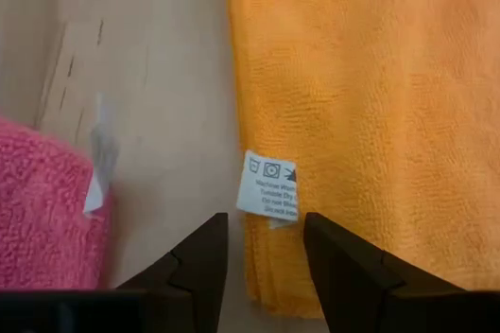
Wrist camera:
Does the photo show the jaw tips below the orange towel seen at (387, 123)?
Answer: Yes.
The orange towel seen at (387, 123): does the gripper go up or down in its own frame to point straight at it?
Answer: You'd move up.
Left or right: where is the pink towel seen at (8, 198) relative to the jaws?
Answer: From what I can see, left.
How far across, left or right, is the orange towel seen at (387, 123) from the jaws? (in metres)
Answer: Looks like 0.046 m to the right.
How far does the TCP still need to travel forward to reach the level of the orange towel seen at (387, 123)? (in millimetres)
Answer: It's 24 mm.
